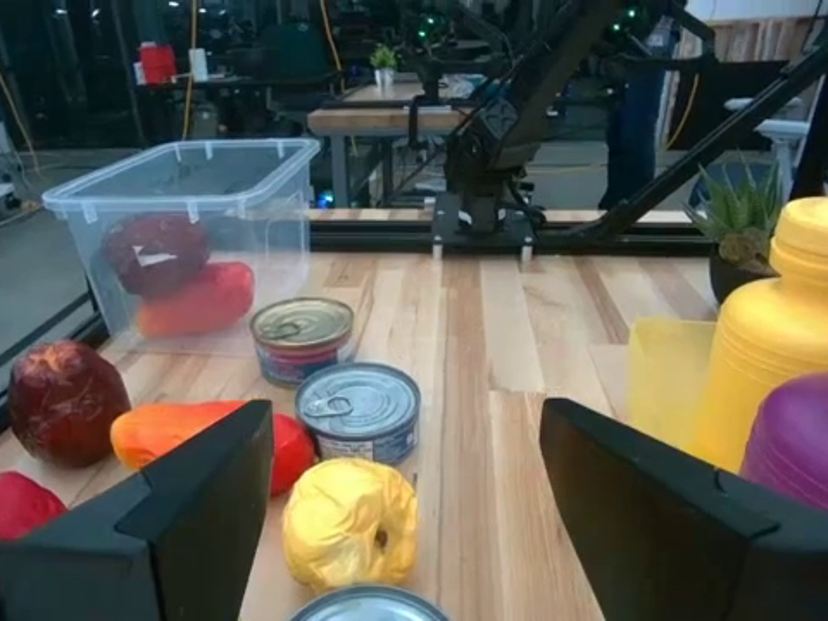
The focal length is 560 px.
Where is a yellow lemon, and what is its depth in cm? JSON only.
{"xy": [351, 516], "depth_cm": 25.4}
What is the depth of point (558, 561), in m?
0.296
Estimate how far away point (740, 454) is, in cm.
27.4
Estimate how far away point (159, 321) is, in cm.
50.0
